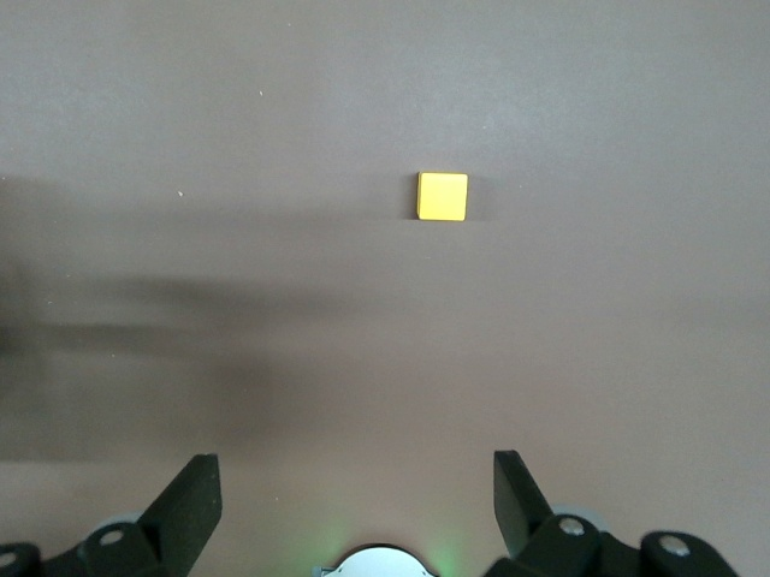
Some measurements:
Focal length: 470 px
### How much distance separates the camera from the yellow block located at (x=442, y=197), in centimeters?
About 52.2 centimeters.

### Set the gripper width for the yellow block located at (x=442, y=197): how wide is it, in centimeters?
About 5.7 centimeters.

